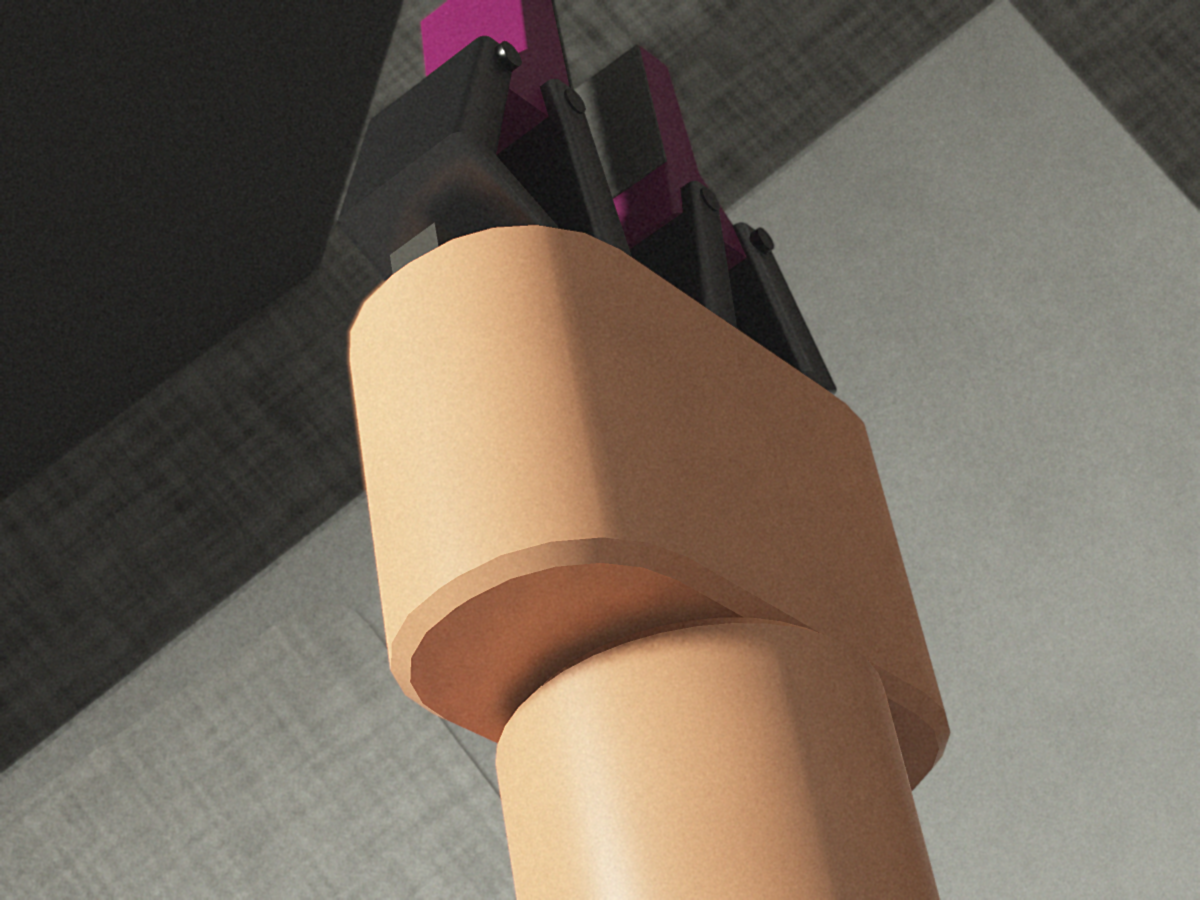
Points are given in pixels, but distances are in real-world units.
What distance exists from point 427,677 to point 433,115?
0.288ft

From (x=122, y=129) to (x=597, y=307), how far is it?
0.775 meters

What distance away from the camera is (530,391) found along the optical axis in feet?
1.125

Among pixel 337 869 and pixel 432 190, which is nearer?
pixel 432 190

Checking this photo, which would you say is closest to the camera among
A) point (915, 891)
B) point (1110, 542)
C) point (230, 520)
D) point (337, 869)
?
point (915, 891)

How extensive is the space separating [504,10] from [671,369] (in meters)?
0.086

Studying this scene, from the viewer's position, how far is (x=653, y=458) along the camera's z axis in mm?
343

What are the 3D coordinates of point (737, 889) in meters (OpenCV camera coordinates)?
(0.017, 0.053, 0.316)

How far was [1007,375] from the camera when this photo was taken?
810 millimetres

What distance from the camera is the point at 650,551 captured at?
0.332m

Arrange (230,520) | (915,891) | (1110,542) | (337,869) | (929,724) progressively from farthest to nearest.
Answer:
1. (230,520)
2. (1110,542)
3. (337,869)
4. (929,724)
5. (915,891)

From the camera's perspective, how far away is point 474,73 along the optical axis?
38.5cm

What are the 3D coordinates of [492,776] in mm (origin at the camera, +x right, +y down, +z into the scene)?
(-30, 92, 735)

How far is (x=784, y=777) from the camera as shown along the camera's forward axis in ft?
1.071

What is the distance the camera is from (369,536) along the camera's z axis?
74.9 centimetres

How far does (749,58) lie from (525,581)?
1.351 m

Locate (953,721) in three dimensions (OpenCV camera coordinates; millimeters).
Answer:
(104, 80, 770)

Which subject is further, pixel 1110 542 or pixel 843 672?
pixel 1110 542

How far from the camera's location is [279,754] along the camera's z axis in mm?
722

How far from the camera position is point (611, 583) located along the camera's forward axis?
1.094ft

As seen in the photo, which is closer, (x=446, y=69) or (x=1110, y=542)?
(x=446, y=69)

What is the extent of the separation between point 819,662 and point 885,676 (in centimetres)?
2.7

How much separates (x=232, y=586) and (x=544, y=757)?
1152 millimetres
